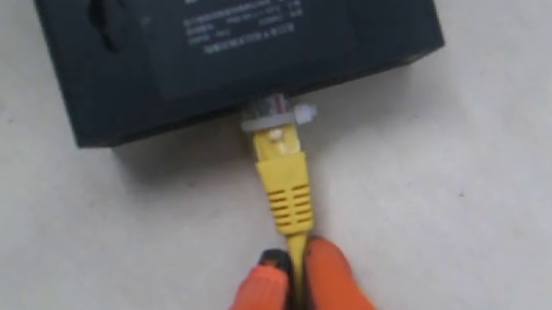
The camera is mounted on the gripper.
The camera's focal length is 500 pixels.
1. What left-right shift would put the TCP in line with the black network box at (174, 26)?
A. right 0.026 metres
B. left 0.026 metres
B
